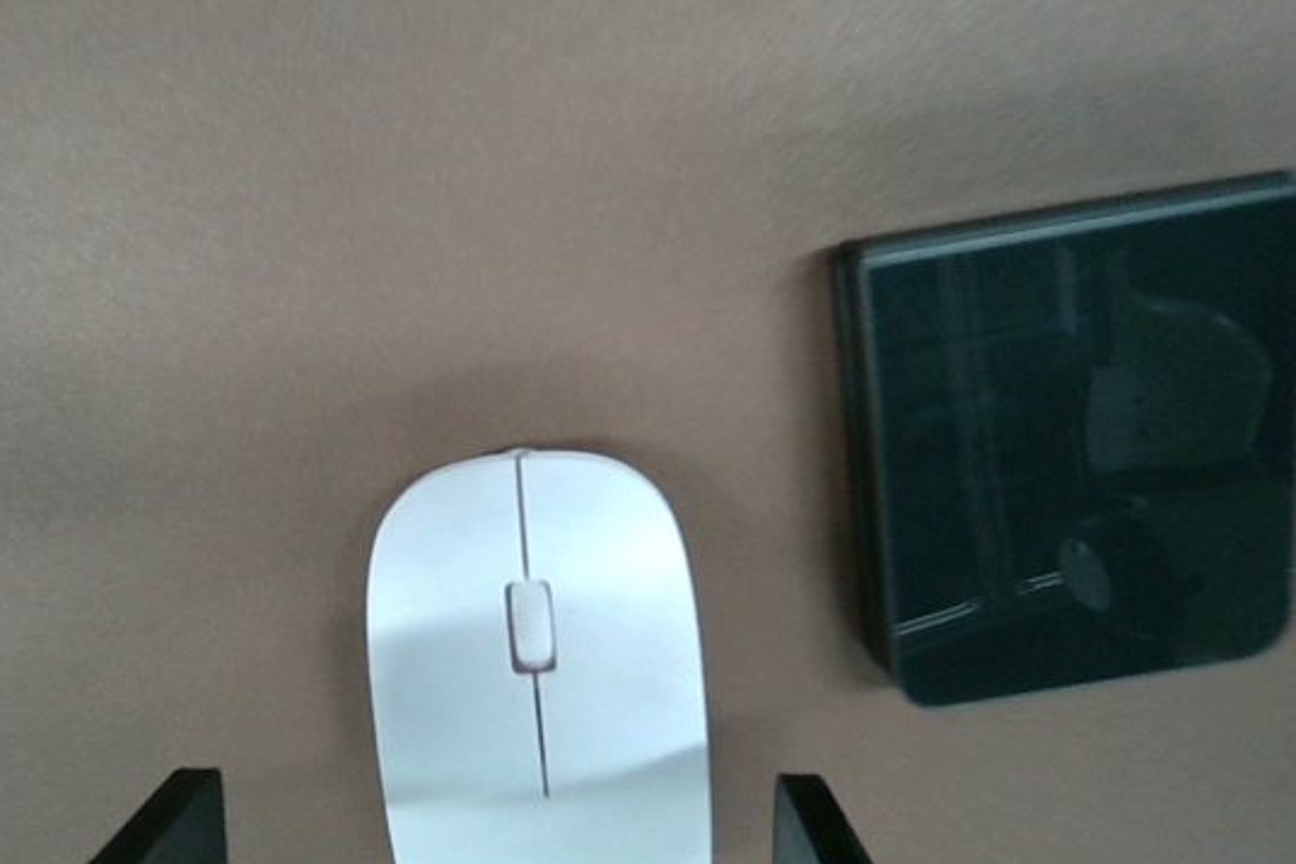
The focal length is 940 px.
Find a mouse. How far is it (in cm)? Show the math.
Position in the image: (536, 679)
Edge pixels: (374, 734), (706, 706)
Size in the image = √((706 − 374)² + (734 − 706)²) = 333 px
Physical size ≈ 5.5 cm
Depth = focal length × physical size ÷ size in the image = 940 × 5.5 ÷ 333 = 15.5 cm
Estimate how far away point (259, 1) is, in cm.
14.7
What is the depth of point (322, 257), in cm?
15.7
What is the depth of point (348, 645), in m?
0.176
